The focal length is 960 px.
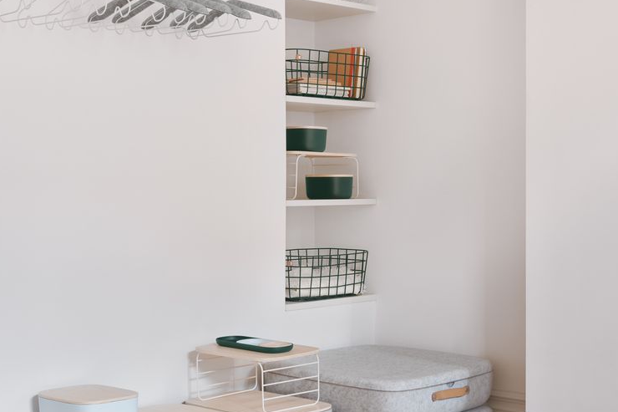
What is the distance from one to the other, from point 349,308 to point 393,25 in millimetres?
1133

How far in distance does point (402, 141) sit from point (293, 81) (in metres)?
0.50

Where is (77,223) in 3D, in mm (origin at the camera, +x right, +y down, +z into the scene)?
(-698, 53, 2896)

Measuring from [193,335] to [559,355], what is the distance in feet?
3.91

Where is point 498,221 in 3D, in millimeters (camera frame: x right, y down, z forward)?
(686, 58, 3465)

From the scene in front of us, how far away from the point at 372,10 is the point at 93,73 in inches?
53.0

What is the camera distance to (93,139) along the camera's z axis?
2.94 metres

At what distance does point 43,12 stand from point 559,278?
1.75 metres

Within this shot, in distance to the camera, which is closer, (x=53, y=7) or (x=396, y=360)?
(x=53, y=7)

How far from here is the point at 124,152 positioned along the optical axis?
3.00 meters

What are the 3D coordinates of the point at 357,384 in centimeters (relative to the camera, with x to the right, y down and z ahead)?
(16, 58, 311)

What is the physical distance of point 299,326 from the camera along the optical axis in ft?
11.6

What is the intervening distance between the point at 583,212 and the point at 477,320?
78cm

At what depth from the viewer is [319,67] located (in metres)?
3.85

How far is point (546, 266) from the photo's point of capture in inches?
118

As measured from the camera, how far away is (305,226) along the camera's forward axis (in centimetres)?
406

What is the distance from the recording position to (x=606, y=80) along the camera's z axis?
2854 millimetres

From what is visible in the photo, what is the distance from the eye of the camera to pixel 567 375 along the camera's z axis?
2942 mm

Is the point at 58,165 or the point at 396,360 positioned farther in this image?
the point at 396,360

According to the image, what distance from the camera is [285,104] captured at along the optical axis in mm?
3528

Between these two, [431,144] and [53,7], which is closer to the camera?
[53,7]
